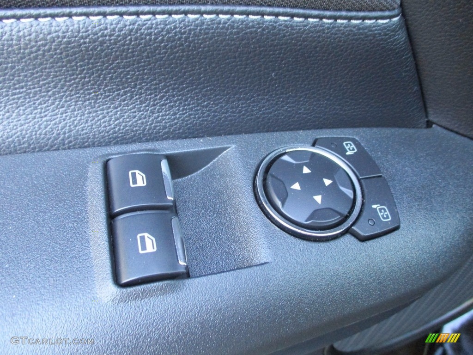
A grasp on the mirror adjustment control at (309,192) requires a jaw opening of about 4.3 centimeters.
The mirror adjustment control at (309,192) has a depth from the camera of 26.6 centimeters.
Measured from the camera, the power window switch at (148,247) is 24.0 centimeters away.
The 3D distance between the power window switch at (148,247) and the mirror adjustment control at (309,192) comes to 6.9 centimeters.
